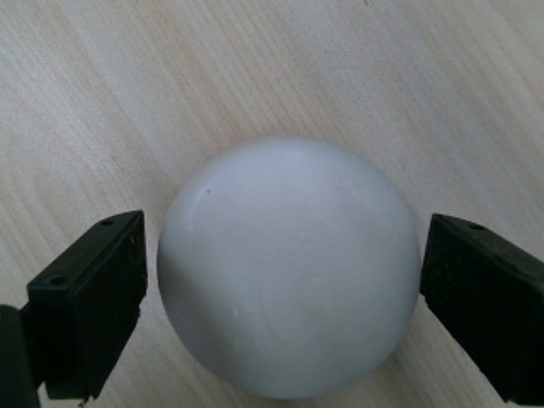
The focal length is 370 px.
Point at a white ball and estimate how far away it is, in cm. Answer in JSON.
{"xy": [289, 262], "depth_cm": 8.6}
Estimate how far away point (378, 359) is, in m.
0.088
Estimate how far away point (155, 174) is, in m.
0.121
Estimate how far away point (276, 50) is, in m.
0.117
